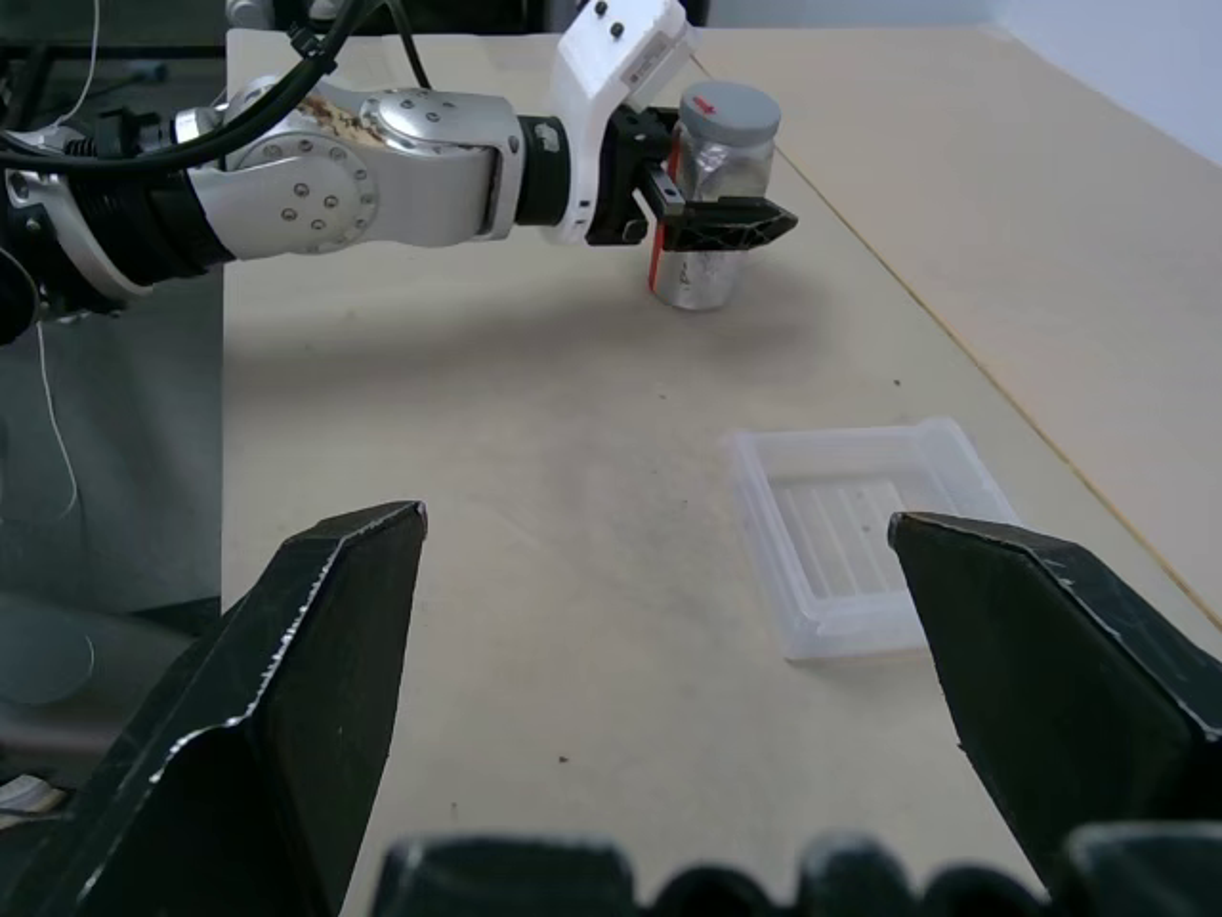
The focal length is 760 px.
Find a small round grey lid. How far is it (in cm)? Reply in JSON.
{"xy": [722, 113], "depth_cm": 35.7}
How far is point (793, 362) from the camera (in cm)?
40.8
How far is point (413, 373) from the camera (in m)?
0.38
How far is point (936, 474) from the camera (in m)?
0.35
